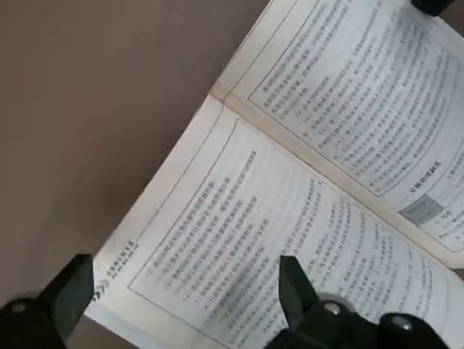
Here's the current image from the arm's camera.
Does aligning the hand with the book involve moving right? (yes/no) yes
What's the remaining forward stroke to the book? About 2.6 in.
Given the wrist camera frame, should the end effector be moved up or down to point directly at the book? Direction: up.
